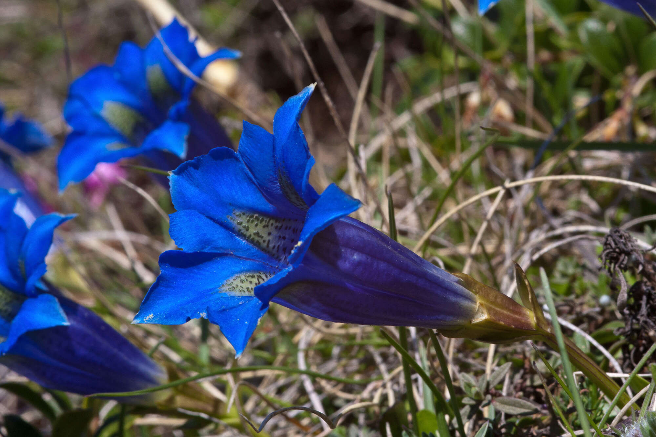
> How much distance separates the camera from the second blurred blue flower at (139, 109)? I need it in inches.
Around 6.5 inches
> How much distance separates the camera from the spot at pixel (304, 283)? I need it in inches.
Around 4.0 inches
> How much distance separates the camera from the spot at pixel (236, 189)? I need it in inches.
Around 4.3 inches
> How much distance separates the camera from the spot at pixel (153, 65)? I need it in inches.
Around 6.4 inches
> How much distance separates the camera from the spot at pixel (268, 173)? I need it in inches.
Around 4.1 inches
